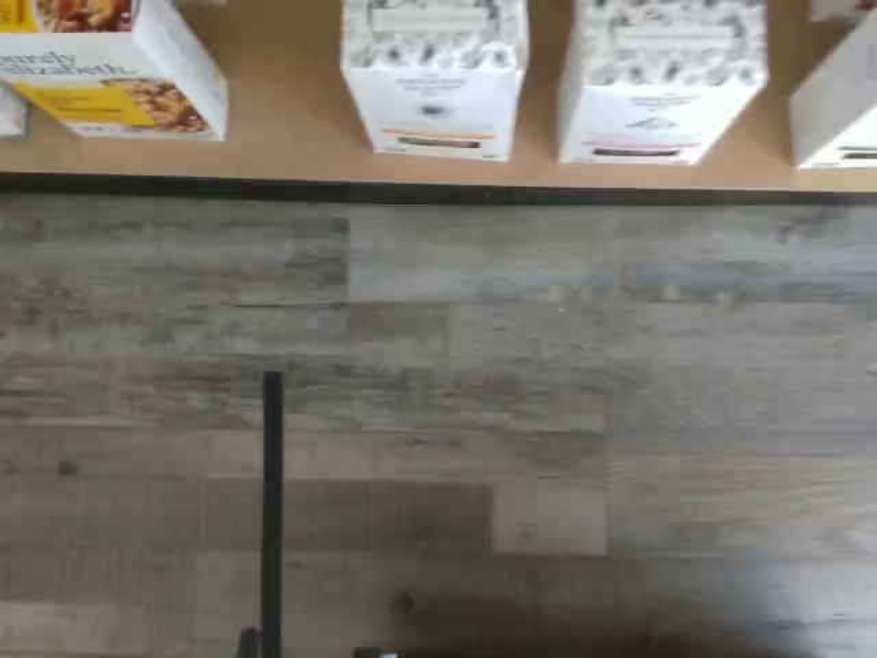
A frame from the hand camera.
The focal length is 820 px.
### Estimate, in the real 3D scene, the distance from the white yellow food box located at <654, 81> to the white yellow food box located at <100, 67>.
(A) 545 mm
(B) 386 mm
B

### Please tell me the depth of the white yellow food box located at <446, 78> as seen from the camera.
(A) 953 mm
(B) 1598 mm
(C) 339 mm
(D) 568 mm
D

